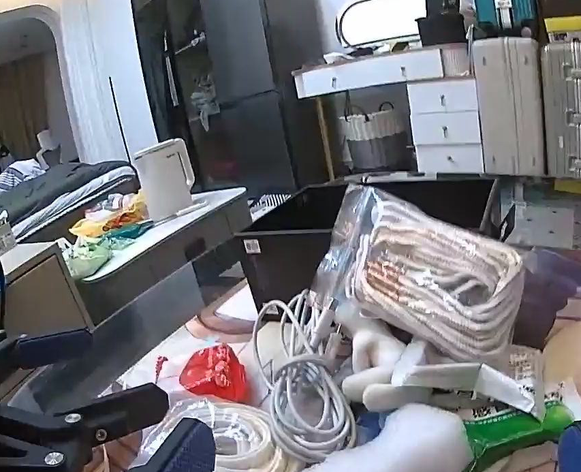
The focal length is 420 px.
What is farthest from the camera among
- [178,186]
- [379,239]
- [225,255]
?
[178,186]

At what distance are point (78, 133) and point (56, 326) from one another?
3.187 meters

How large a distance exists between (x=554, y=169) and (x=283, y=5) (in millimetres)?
1757

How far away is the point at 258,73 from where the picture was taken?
2321mm

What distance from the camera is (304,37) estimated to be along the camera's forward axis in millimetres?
2388

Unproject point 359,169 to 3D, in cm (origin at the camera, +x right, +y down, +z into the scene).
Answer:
(36.5, -36.9, 225.7)

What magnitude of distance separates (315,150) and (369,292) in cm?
234.9

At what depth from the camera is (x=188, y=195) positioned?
4.147 ft

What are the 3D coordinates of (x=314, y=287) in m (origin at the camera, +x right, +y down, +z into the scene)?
(0.014, 0.030, 0.246)

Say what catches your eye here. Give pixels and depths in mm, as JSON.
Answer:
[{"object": "green packet", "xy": [517, 429], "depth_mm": 143}]

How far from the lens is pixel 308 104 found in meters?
2.417

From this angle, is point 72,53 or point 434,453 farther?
point 72,53

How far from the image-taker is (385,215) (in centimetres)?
22.8

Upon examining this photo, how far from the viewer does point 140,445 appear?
219 millimetres

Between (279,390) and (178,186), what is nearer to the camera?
(279,390)

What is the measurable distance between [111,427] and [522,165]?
1.950m

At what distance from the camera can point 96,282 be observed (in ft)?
2.958

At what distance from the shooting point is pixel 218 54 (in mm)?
2453
